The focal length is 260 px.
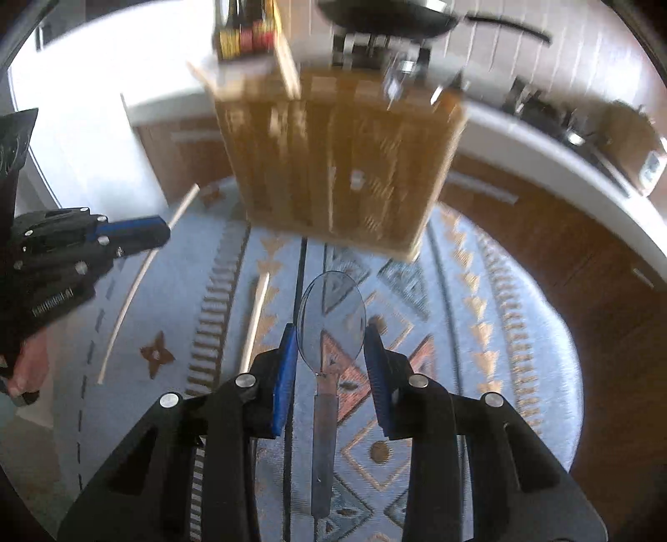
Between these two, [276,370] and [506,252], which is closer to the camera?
[276,370]

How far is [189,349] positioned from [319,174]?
185 millimetres

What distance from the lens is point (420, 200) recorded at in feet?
0.595

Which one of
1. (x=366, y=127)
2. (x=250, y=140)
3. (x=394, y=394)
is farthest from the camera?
(x=250, y=140)

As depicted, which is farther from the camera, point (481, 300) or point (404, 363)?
point (481, 300)

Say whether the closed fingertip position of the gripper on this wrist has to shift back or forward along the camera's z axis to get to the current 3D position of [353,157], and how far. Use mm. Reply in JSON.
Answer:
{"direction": "forward", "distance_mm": 37}

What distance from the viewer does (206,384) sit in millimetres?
179

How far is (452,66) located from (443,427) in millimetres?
871

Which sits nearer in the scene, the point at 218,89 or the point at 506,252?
the point at 218,89

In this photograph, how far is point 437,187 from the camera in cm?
16.9

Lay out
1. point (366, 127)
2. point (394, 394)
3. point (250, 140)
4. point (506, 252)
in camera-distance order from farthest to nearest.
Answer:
point (506, 252)
point (250, 140)
point (366, 127)
point (394, 394)

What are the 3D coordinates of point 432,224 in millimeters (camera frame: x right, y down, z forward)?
(113, -54, 271)

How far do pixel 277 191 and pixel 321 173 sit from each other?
5.3cm

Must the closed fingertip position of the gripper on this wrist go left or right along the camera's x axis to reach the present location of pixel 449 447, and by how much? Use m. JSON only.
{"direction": "right", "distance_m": 0.028}

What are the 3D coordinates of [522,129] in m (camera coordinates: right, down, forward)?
(0.270, -0.203, 0.247)

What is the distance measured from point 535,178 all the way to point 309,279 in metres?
0.323

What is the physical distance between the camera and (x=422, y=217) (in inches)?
7.69

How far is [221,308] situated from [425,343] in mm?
182

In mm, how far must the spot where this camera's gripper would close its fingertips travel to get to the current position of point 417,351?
100

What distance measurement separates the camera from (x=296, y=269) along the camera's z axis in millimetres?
240

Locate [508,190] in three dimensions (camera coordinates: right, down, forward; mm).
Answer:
(254, -117, 293)

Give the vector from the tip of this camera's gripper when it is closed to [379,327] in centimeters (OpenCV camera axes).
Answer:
(3.8, 1.0, 7.8)

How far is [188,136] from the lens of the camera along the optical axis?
15.44 inches

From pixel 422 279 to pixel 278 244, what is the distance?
146 mm

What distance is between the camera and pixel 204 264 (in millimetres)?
244

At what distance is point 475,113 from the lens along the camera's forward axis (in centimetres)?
24.6

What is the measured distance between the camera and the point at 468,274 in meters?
0.235
